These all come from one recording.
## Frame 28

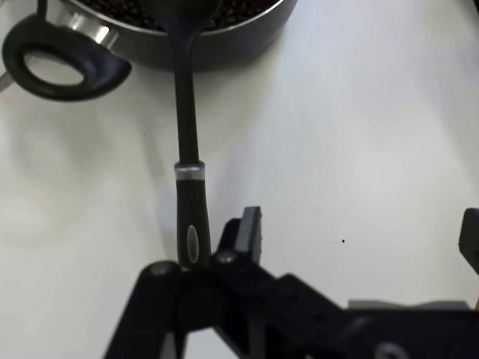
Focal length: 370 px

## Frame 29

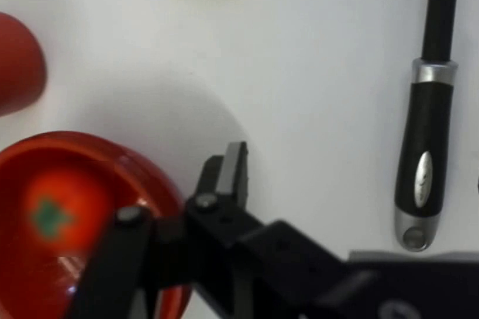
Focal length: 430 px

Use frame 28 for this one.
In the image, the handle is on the left.
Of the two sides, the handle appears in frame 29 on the right.
